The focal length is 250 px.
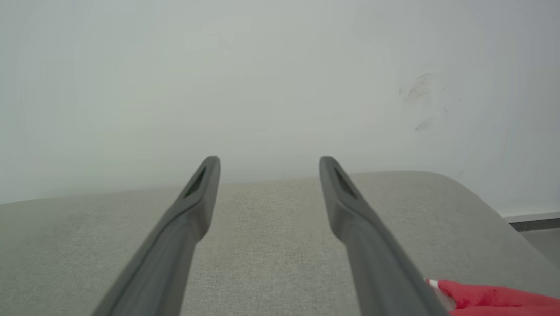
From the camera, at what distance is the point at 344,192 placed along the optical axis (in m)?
0.089

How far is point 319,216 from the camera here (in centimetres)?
38.7

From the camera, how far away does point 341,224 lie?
0.279 ft

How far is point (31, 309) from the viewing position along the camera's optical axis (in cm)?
28.0

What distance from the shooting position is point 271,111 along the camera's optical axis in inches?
24.18

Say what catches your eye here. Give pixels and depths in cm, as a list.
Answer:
- garment (513,306): 22.3 cm

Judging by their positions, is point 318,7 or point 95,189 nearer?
point 318,7

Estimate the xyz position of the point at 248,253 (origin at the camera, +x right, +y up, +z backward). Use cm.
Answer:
(-4.2, -12.6, -33.3)

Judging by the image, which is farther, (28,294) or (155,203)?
(155,203)

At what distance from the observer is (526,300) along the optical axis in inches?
8.88

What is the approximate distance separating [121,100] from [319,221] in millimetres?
570

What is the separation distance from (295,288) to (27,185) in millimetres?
968

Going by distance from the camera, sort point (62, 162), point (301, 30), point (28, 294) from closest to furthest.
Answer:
point (28, 294)
point (301, 30)
point (62, 162)

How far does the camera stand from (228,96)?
0.600m

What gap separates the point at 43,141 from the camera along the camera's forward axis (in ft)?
2.217

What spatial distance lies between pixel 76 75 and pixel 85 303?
562 mm

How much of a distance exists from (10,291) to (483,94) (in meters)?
0.936

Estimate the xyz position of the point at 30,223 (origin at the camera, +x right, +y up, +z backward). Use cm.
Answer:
(-49.0, -13.0, -45.1)
